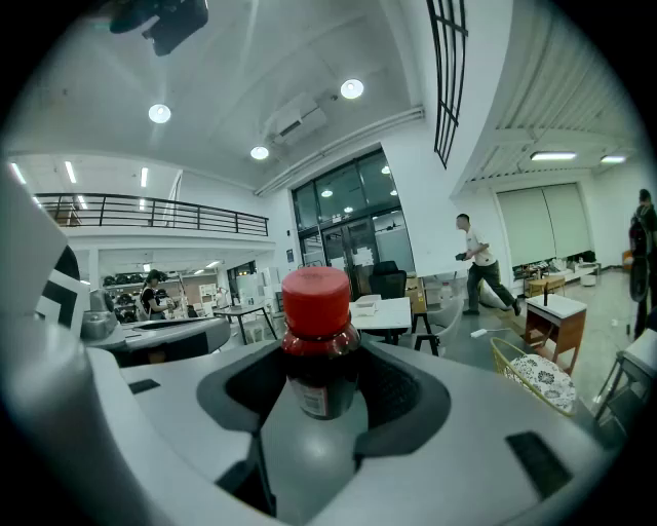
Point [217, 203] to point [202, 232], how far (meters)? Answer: 1.223
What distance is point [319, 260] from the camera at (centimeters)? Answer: 491.2
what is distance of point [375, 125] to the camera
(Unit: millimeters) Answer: 3133
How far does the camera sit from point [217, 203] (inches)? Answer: 159.3
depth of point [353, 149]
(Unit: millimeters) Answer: 3877
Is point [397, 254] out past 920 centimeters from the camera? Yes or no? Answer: no
